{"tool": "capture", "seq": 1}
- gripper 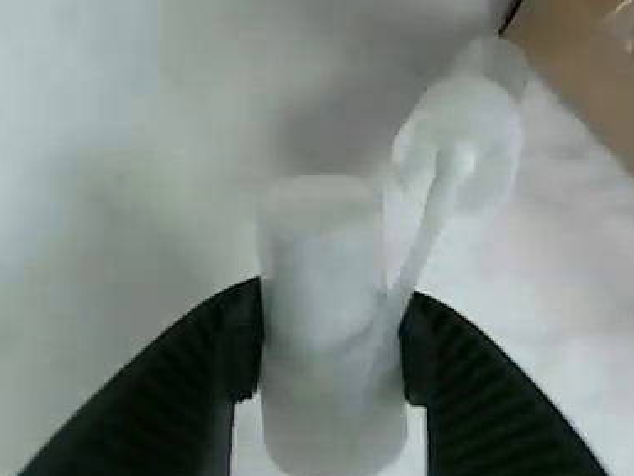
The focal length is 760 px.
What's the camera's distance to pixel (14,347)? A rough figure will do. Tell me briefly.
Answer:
It's roughly 190mm from the lens.
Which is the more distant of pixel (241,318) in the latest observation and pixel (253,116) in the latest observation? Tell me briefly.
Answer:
Pixel (253,116) in the latest observation is further away.
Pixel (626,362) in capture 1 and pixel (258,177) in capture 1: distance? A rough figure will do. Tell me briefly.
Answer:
roughly 100mm
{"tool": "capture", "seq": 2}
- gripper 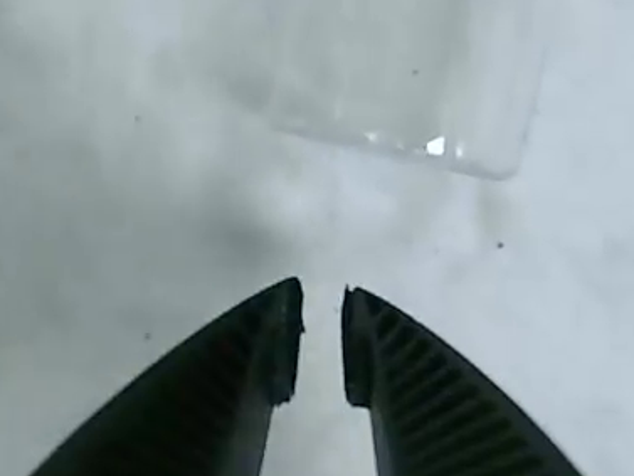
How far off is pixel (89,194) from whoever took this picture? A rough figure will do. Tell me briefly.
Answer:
Approximately 153mm.
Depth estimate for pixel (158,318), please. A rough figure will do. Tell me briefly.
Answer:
It's 155mm away.
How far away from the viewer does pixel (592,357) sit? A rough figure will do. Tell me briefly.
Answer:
It's roughly 155mm from the lens.
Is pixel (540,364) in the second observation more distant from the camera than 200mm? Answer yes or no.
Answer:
No.
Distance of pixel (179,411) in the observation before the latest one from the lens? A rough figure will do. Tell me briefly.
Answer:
Roughly 105mm.
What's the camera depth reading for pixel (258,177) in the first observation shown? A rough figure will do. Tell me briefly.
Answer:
Somewhere near 187mm.
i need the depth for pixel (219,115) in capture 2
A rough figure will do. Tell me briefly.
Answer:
Looks like 151mm.
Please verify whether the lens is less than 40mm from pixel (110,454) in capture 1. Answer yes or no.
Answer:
No.
